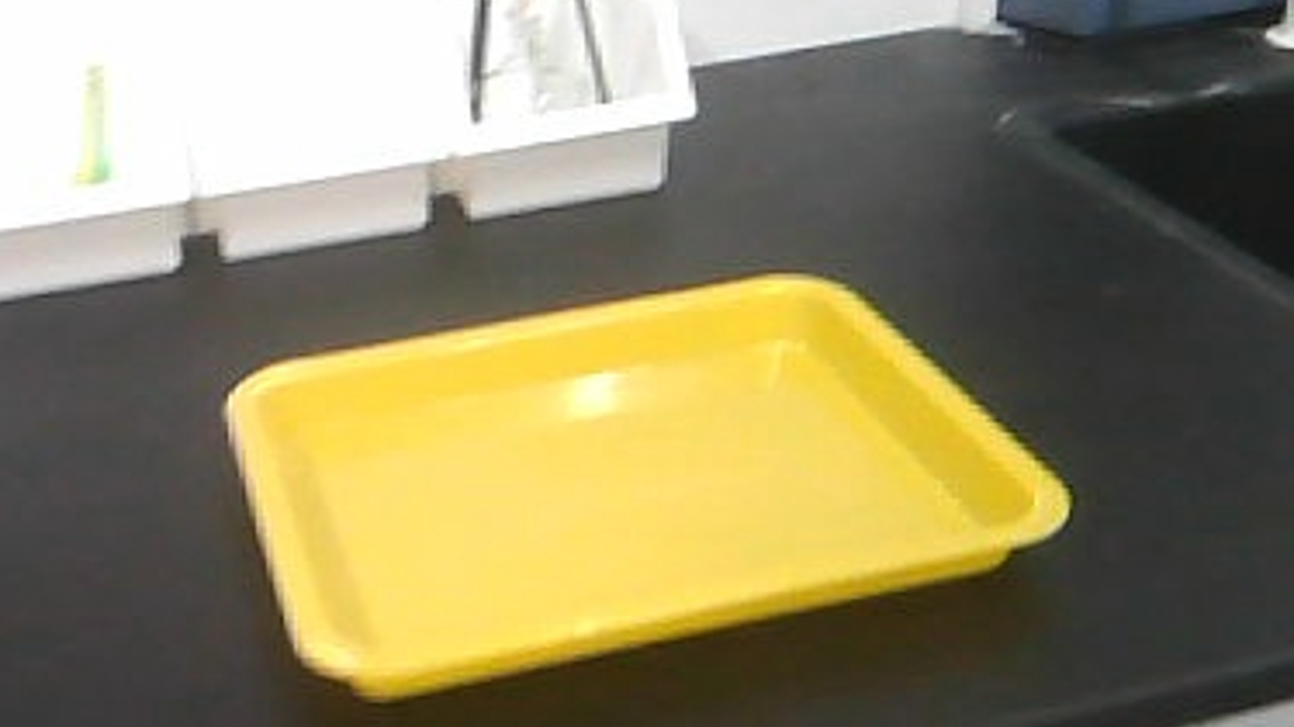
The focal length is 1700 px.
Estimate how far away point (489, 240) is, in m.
1.06
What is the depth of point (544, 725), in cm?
66.7
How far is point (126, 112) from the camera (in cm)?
107.4
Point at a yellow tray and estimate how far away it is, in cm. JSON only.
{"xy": [527, 493], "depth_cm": 81.4}
